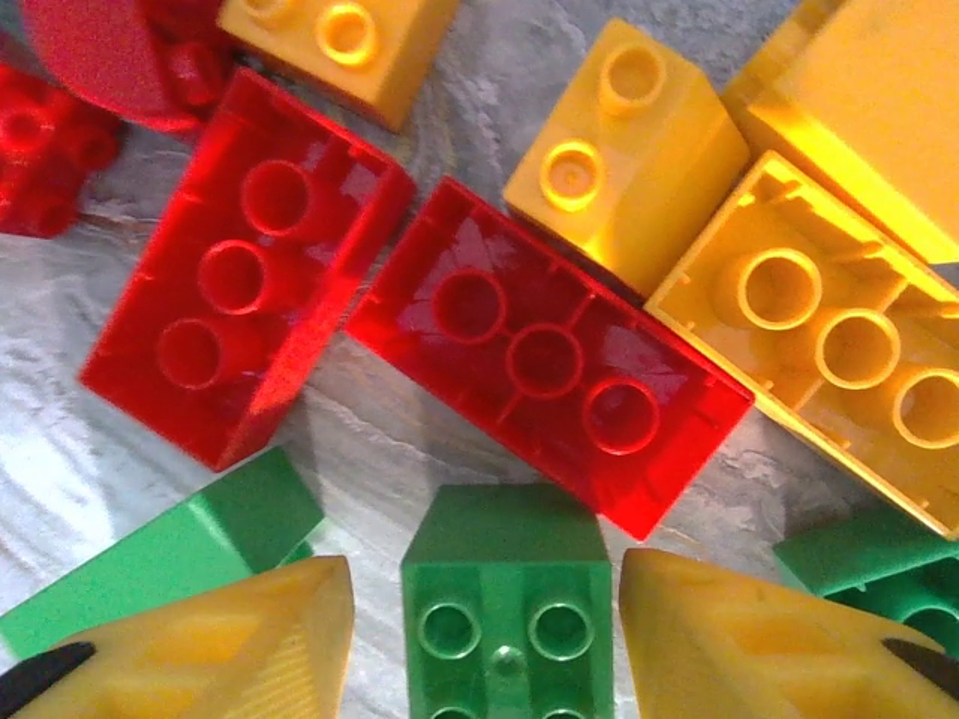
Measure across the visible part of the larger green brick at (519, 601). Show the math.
Real size ≈ 3.1 cm
Edges: (403, 601), (610, 601)
Apparent size = 610 - 403 = 207 px
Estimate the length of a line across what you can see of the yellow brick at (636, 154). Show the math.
Real size ≈ 3.1 cm
Edges: (578, 246), (694, 66)
Apparent size = sqrt((694 - 578)^2 + (246 - 66)^2) = 214 px
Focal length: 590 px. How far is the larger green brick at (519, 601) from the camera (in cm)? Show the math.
Distance = focal length * real size / apparent size = 590 * 3.1 / 207 = 8.8 cm
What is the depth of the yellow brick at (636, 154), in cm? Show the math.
Distance = focal length * real size / apparent size = 590 * 3.1 / 214 = 8.5 cm
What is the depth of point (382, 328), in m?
0.102
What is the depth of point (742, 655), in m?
0.061
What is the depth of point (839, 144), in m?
0.083
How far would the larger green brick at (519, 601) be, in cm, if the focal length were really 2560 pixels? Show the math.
Distance = focal length * real size / apparent size = 2560 * 3.1 / 207 = 38.3 cm
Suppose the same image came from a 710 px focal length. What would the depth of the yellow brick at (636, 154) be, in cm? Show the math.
Distance = focal length * real size / apparent size = 710 * 3.1 / 214 = 10.3 cm
